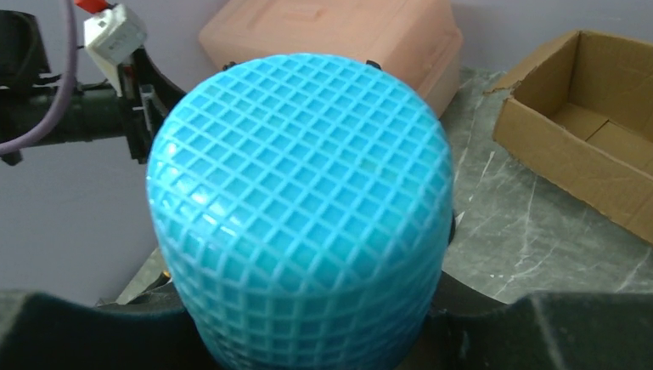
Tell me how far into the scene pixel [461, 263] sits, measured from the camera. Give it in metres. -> The depth is 0.487 metres.
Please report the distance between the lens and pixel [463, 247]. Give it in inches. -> I'd say 19.6 inches.
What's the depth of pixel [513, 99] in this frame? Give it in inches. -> Estimated at 16.8 inches.
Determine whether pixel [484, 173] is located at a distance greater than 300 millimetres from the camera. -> Yes.
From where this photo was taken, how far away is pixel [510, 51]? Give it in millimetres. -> Depth: 585 millimetres.
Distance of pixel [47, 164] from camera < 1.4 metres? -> Yes.
